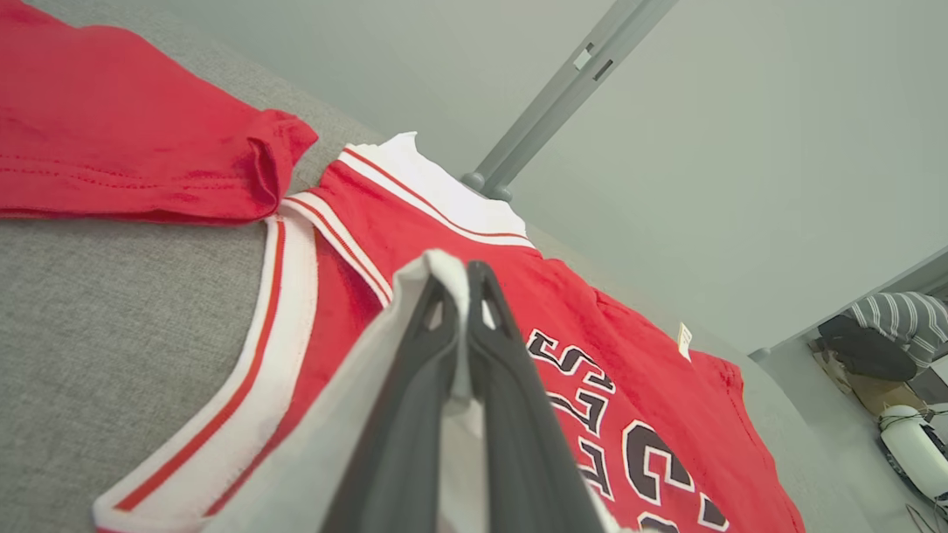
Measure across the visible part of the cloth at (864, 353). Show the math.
True size ≈ 24.9 cm
Edges: (855, 373), (876, 331)
Apparent size = √((876 − 855)² + (373 − 331)²) = 47 px
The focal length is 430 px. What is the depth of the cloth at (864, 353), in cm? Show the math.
Distance from the camera = focal length × true size / apparent size = 430 × 24.9 / 47 = 227.8 cm
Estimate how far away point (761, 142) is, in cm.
64.6
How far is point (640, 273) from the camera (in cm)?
84.5
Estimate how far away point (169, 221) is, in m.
0.16
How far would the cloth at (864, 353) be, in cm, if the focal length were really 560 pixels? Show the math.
Distance from the camera = focal length × true size / apparent size = 560 × 24.9 / 47 = 296.7 cm
